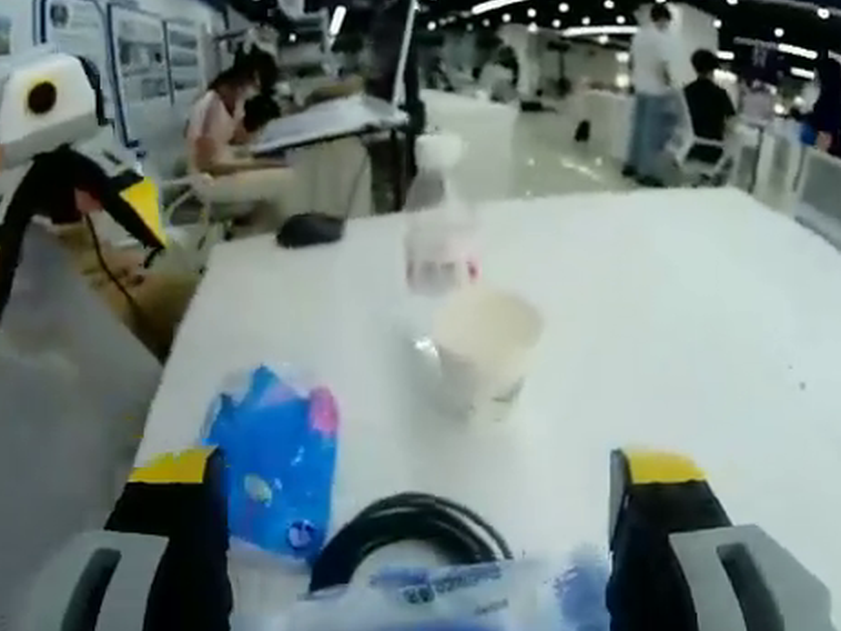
Work out how far the paper cup is from the camera's viewpoint.
approx. 22.8 cm
So how long's the paper cup?
approx. 8.4 cm
How far away from the viewer does the bottle sit?
approx. 26.3 cm
